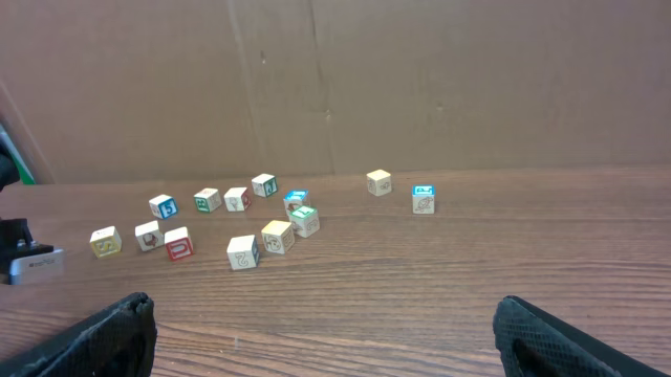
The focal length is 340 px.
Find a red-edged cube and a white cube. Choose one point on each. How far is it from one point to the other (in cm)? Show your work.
Red-edged cube: at (178, 240), depth: about 45.4 cm
White cube: at (243, 247), depth: about 41.4 cm
Gap in the image plane: about 9.8 cm
Depth gap = 45.4 - 41.4 = 4.0 cm
Distance = sqrt(gap in the image plane^2 + depth gap^2) = sqrt(9.8^2 + 4.0^2) = 10.6 cm
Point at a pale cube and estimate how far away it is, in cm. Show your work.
Position in the image: (278, 230)
Opposite edges: (262, 237), (294, 237)
Apparent size = 294 - 262 = 32 px
Physical size: about 4.1 cm
Distance from the camera = focal length * physical size / apparent size = 340 * 4.1 / 32 = 43.6 cm
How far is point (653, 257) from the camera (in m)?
0.35
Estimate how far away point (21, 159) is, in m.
0.86
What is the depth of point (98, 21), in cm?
64.4
